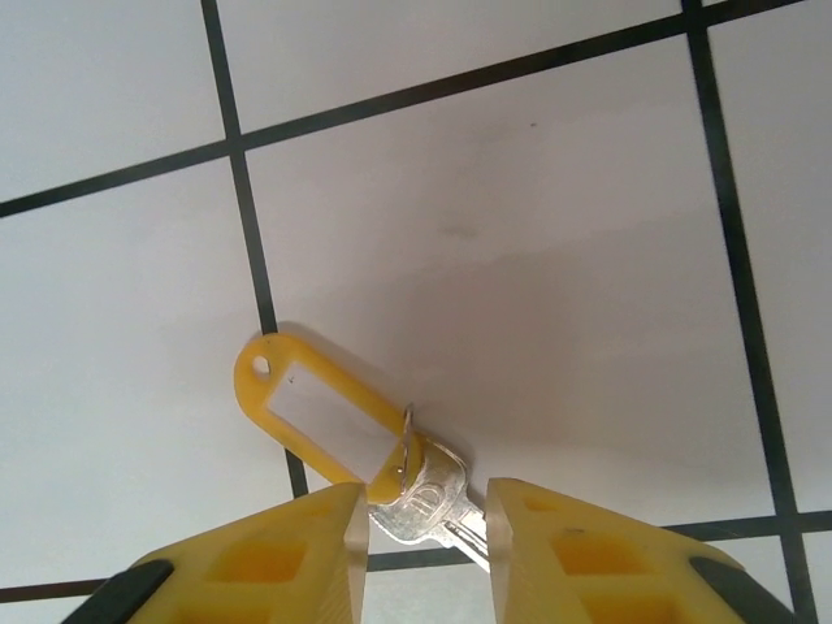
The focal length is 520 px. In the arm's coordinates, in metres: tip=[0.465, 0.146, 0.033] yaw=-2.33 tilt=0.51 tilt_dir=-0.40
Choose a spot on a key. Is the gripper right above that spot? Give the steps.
Key: at (429, 489)
Where the gripper would land: (443, 476)
Error right in the picture ≈ -0.003 m
Error up in the picture ≈ -0.003 m
Picture right, in the arm's axes = (cos(yaw), sin(yaw)) = (cos(-2.33), sin(-2.33)) = (-0.688, -0.725)
Picture up, in the arm's axes = (-sin(yaw), cos(yaw)) = (0.725, -0.688)
Move = error right · picture right + error up · picture up = -0.003 · (-0.688, -0.725) + (-0.003) · (0.725, -0.688) = (0.000, 0.004) m
Target = tip + move = (0.465, 0.146) + (0.000, 0.004) = (0.465, 0.150) m
Length of the move = √(0.000² + 0.004²) = 0.004 m
Lined up (within 0.02 m)? 0.004 < 0.02, so yes
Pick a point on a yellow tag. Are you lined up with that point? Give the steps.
Yellow tag: at (315, 411)
Where the gripper would land: (443, 476)
Error right in the picture ≈ -0.029 m
Error up in the picture ≈ 0.014 m
Picture right, in the arm's axes = (cos(yaw), sin(yaw)) = (cos(-2.33), sin(-2.33)) = (-0.688, -0.725)
Picture up, in the arm's axes = (-sin(yaw), cos(yaw)) = (0.725, -0.688)
Move = error right · picture right + error up · picture up = -0.029 · (-0.688, -0.725) + 0.014 · (0.725, -0.688) = (0.030, 0.011) m
Target = tip + move = (0.465, 0.146) + (0.030, 0.011) = (0.495, 0.157) m
Length of the move = √(0.030² + 0.011²) = 0.032 m
Lined up (within 0.02 m)? 0.032 ≥ 0.02, so no
